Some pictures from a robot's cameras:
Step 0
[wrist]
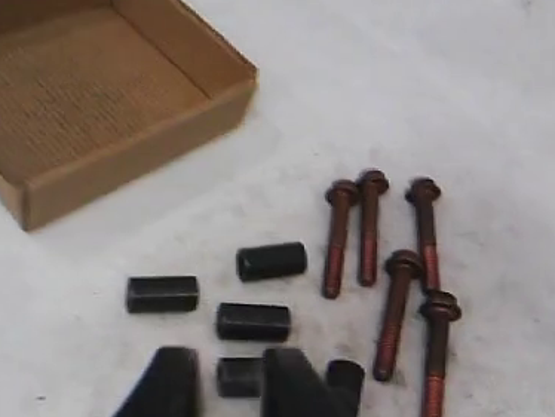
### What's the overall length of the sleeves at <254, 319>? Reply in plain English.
It measures roughly 3.5 centimeters.

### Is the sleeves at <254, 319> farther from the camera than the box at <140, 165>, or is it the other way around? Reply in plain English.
the box

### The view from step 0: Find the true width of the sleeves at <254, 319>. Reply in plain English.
It measures about 1.7 centimeters.

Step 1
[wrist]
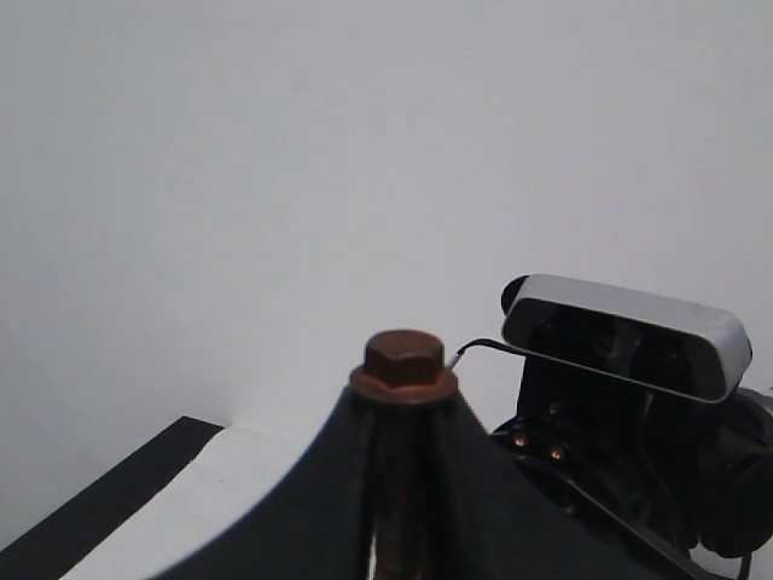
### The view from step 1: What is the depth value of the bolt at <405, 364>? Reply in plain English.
Depth: 9.9 centimeters.

